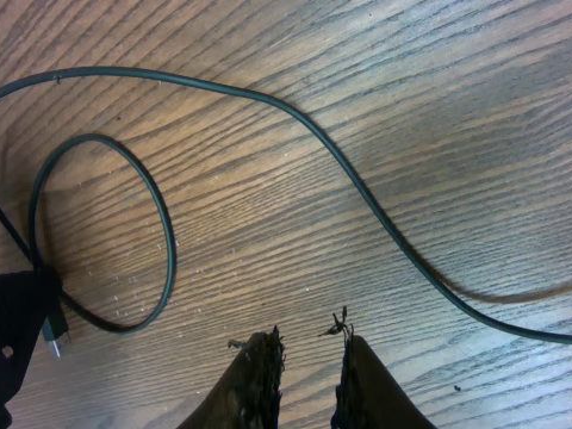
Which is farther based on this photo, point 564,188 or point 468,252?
point 468,252

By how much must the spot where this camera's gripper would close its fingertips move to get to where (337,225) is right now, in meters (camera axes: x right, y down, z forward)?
(0.019, -0.029, 0.098)

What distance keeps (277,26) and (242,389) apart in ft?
0.525

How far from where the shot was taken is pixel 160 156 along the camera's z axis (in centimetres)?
21.5

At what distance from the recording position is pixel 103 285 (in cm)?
25.4

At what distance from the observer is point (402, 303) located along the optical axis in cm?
19.3

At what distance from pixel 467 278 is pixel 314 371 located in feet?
0.333

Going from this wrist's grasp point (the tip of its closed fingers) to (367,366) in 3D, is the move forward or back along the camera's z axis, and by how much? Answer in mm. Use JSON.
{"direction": "back", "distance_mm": 22}

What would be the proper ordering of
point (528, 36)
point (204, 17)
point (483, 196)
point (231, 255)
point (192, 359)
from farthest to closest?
point (192, 359) > point (231, 255) > point (204, 17) > point (483, 196) > point (528, 36)

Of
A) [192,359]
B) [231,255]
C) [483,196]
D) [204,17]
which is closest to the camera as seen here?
[483,196]

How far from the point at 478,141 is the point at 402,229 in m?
0.052

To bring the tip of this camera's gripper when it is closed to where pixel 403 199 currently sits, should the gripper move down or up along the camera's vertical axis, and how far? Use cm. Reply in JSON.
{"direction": "up", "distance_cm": 4.1}

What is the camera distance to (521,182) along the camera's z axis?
16.0cm

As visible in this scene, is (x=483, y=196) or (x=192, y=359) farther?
(x=192, y=359)

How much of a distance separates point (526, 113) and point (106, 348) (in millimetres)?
283

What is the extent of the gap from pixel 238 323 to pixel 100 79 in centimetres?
15.5

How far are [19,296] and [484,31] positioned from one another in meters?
0.271

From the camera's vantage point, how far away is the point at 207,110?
0.199m

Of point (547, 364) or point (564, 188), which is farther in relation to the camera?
point (547, 364)

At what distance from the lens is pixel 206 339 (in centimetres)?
24.0

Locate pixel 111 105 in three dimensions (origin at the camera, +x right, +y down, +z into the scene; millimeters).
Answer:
(-94, -59, 216)

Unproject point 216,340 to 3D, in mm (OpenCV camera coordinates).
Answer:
(-42, 76, 238)

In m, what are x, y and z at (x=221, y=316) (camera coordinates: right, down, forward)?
(-0.038, 0.060, 0.231)

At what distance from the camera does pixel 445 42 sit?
156 millimetres

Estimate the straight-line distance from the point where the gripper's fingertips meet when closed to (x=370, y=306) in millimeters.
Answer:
111

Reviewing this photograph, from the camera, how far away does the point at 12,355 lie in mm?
210

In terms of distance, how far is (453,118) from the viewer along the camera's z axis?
16.2 centimetres
